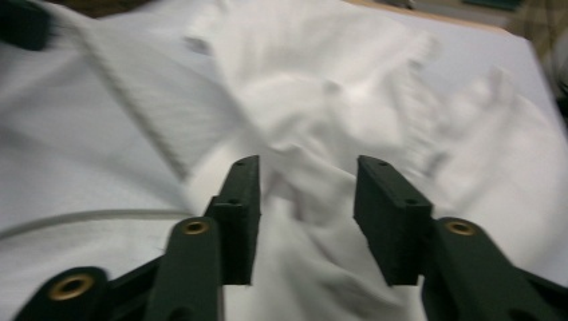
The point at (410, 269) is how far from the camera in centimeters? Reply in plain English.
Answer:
Along the camera's viewing axis, the point at (410, 269) is 7.5 centimeters out.
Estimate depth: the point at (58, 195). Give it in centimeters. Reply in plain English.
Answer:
The distance from the camera to the point at (58, 195) comes out to 17.9 centimeters.
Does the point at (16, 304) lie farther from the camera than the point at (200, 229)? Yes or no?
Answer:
Yes.
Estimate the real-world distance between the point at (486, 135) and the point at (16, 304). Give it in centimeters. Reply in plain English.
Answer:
In the real scene, the point at (486, 135) and the point at (16, 304) are separated by 32.5 centimeters, point to point.
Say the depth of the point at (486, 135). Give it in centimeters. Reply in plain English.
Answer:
Along the camera's viewing axis, the point at (486, 135) is 24.0 centimeters out.
